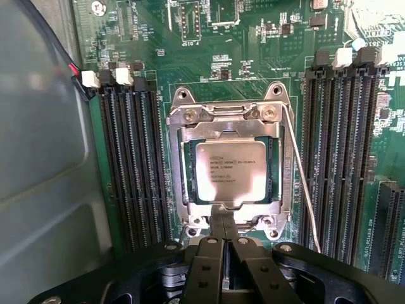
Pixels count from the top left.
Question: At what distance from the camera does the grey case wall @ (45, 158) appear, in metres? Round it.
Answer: about 0.13 metres

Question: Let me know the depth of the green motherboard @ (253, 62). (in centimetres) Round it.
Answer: about 14 centimetres

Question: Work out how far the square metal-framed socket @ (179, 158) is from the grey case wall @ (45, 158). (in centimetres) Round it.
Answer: about 7 centimetres

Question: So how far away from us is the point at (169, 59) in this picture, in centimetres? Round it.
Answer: about 15 centimetres

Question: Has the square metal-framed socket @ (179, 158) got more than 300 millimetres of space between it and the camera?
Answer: no

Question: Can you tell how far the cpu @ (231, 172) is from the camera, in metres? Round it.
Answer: about 0.16 metres

